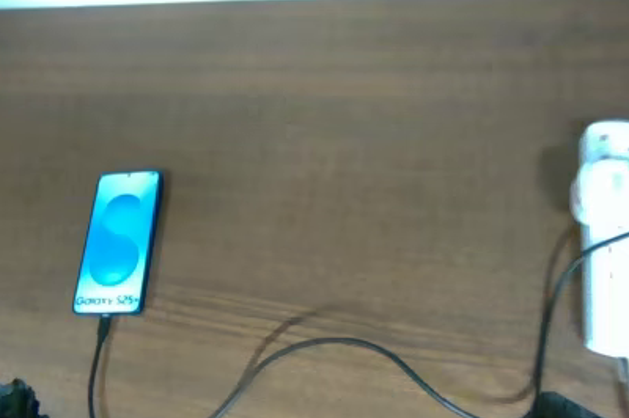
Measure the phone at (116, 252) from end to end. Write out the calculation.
Physical size: about 15.5 cm
Edge pixels: (107, 313), (130, 172)
Apparent size = sqrt((130 - 107)^2 + (313 - 172)^2) = 143 px
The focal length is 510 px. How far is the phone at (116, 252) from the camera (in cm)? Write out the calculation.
Distance from the camera = focal length * physical size / apparent size = 510 * 15.5 / 143 = 55.3 cm
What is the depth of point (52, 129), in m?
0.633
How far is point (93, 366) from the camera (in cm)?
48.9
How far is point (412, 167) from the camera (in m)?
0.513
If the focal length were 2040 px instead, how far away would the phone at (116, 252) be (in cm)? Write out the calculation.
Distance from the camera = focal length * physical size / apparent size = 2040 * 15.5 / 143 = 221.1 cm
